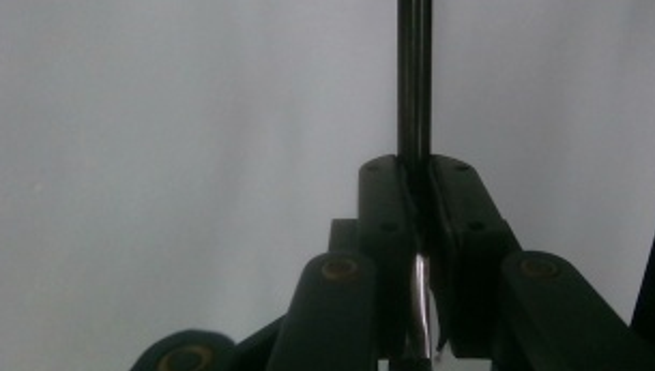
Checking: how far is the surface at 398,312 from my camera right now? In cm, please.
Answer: Looks like 7.8 centimetres.
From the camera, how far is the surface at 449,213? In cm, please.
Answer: Looks like 8.3 centimetres.
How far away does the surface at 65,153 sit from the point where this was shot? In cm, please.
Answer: I'd say 16.5 centimetres.
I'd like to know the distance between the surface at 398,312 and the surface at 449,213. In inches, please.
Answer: The distance is about 0.8 inches.
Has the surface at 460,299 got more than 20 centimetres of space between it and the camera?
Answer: no
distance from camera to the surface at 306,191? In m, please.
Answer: That's 0.167 metres.
